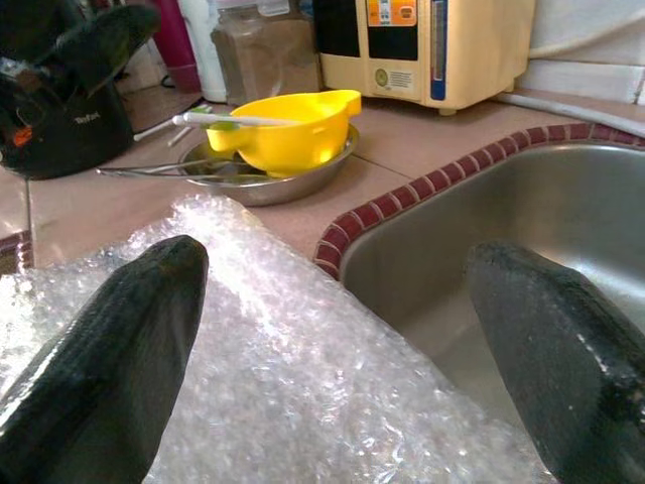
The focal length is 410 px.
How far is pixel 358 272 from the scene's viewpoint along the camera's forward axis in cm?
29.7

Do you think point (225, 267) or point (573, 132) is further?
point (573, 132)

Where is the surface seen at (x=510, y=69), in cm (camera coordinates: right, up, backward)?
(20.3, 17.8, -43.1)

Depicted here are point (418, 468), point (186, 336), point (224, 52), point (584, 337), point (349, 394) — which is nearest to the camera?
point (584, 337)

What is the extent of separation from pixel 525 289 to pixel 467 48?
1.213 ft

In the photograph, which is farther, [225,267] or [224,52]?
[224,52]

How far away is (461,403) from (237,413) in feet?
0.251

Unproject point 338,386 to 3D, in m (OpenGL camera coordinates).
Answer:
(0.006, -0.052, -0.140)

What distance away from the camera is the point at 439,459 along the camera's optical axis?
0.115 metres

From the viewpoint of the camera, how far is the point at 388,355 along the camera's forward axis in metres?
0.146

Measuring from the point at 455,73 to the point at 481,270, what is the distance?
1.148ft

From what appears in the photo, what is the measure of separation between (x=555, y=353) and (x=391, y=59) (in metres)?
0.423

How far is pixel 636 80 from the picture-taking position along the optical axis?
40.3 centimetres

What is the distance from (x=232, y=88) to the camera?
543mm

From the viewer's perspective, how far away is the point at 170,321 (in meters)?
0.075

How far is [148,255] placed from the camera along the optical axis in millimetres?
82

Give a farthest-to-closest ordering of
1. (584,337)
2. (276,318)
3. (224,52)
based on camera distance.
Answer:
(224,52) → (276,318) → (584,337)

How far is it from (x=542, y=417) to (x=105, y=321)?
3.00 inches

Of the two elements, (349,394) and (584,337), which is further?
(349,394)

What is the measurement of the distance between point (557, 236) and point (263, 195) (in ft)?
1.006

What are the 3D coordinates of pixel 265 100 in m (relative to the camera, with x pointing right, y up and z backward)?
(-0.054, 0.131, -0.393)

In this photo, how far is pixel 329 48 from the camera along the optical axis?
511 millimetres

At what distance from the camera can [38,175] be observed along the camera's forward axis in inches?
17.89
